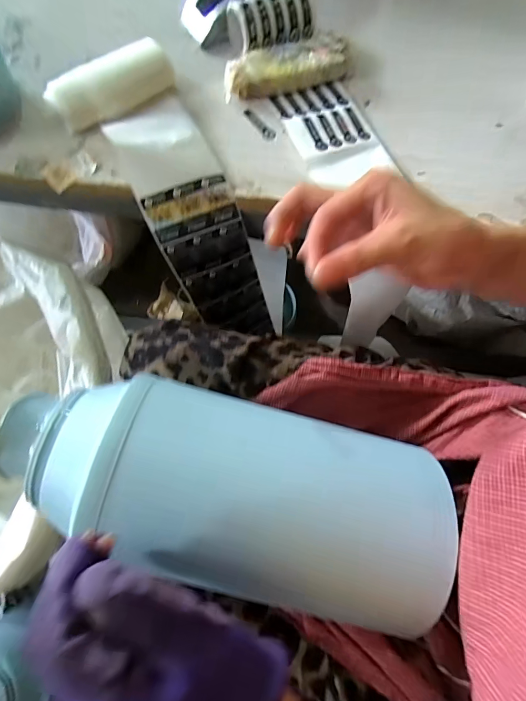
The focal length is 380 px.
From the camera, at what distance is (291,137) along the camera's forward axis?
17.33 inches

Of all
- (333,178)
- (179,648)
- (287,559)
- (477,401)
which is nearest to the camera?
(179,648)

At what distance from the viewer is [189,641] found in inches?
7.29

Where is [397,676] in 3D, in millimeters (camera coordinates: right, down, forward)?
(113, 274, 316)

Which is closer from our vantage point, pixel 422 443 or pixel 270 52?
pixel 422 443

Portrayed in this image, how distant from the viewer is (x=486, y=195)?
428 mm

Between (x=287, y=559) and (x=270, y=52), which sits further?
(x=270, y=52)

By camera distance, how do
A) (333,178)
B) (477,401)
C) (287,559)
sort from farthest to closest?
(333,178)
(477,401)
(287,559)

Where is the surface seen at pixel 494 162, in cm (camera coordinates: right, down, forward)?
(27.6, -22.4, 44.9)

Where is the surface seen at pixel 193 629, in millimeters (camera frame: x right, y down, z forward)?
(-35, 141, 190)

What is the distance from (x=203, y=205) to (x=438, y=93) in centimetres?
34.4

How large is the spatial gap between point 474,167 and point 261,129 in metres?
0.256

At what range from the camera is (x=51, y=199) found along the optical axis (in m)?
0.441

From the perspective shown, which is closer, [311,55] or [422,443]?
[422,443]

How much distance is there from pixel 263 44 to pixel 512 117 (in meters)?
0.323

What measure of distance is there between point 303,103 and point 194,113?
0.132 m

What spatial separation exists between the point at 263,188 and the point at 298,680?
47.8 centimetres

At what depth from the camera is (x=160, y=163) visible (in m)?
0.403

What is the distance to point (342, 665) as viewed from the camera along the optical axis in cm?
32.9

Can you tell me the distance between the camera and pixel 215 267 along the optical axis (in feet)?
1.567

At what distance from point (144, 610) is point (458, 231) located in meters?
0.279

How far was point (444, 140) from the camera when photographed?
457mm

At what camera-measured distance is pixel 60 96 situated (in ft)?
1.345
